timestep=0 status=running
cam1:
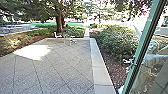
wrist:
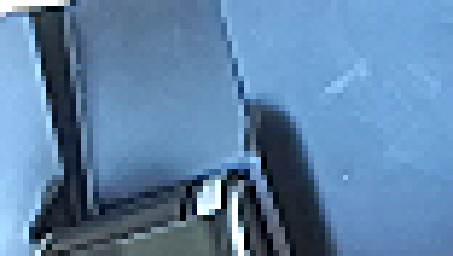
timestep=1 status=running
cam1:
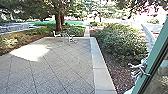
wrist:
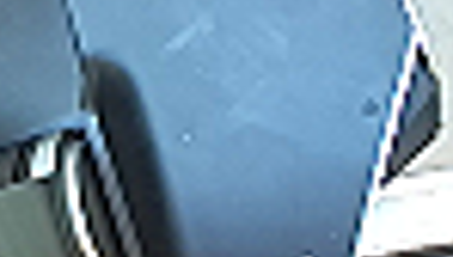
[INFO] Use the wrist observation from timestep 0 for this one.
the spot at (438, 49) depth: 0.39 meters.
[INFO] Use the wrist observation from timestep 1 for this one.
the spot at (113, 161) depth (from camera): 0.39 meters.
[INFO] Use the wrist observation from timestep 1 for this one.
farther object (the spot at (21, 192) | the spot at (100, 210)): The spot at (100, 210).
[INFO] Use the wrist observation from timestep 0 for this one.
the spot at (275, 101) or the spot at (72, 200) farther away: The spot at (72, 200).
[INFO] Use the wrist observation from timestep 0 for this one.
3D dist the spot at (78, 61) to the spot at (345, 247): 0.36 meters.
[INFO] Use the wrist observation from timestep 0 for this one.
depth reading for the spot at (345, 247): 0.38 meters.
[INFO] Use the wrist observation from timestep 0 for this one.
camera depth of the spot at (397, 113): 0.39 meters.
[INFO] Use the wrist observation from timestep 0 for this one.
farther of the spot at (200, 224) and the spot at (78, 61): The spot at (78, 61).
